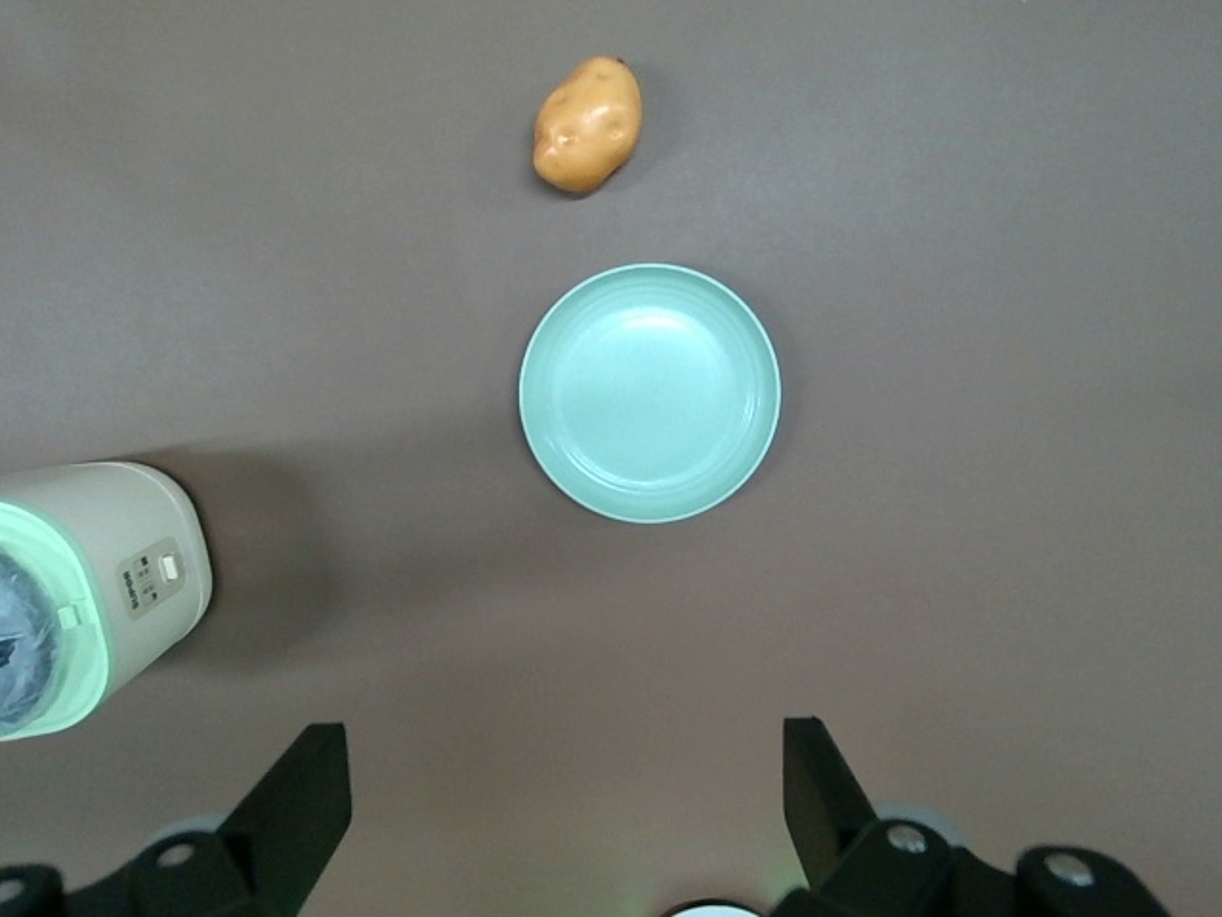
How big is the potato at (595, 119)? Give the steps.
Actual span ≈ 8.9 cm
Edges: (540, 175), (634, 81)
Apparent span = sqrt((634 - 540)^2 + (175 - 81)^2) = 133 px
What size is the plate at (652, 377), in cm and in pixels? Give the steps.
Actual span ≈ 19.8 cm
Edges: (520, 393), (779, 393)
Apparent span = 779 - 520 = 259 px
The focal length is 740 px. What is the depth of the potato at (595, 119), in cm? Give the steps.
Depth = focal length * actual span / apparent span = 740 * 8.9 / 133 = 49.5 cm
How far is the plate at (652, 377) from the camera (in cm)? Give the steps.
Depth = focal length * actual span / apparent span = 740 * 19.8 / 259 = 56.6 cm
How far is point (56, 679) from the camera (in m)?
0.452
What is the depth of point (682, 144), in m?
0.543
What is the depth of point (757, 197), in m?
0.550
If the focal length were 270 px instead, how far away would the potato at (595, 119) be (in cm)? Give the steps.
Depth = focal length * actual span / apparent span = 270 * 8.9 / 133 = 18.1 cm
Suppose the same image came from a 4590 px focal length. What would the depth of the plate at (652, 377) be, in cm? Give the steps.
Depth = focal length * actual span / apparent span = 4590 * 19.8 / 259 = 350.9 cm
